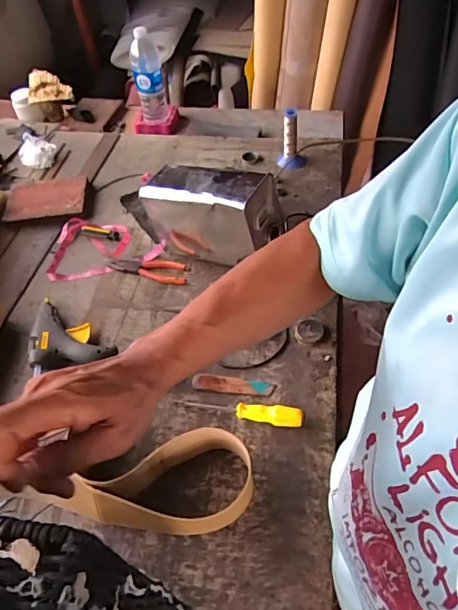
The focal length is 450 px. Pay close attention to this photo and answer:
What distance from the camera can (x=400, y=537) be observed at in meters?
0.32

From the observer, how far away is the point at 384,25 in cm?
149.2

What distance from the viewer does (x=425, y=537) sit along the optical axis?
0.30 m

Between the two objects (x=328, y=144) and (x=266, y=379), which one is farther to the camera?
(x=328, y=144)

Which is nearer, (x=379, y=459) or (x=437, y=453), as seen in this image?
(x=437, y=453)

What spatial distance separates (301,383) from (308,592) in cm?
29.1

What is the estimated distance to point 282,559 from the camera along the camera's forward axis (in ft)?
1.88

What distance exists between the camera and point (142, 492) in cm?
63.4

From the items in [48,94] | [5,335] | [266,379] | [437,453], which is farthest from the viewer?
[48,94]

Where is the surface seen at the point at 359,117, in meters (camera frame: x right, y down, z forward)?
(0.494, -0.711, 1.706)

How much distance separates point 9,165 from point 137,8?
50.20 inches

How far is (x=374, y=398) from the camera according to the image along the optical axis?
38.9cm

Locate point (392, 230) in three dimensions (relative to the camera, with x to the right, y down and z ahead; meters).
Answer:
(0.130, -0.059, 0.355)

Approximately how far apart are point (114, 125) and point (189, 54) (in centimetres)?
101.2

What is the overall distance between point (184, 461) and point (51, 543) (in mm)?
458

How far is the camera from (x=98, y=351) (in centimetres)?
76.7

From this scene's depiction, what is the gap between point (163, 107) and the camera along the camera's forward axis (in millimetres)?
1315

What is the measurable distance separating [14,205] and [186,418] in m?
0.70

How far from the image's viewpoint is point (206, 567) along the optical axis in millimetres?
574

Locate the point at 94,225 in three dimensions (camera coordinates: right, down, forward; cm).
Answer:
(-30.1, -17.8, 100.8)

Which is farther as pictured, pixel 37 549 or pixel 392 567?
pixel 392 567

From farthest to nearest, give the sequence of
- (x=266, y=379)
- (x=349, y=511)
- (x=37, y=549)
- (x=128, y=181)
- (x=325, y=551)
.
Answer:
(x=128, y=181)
(x=266, y=379)
(x=325, y=551)
(x=349, y=511)
(x=37, y=549)

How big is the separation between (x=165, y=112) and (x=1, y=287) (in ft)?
2.40
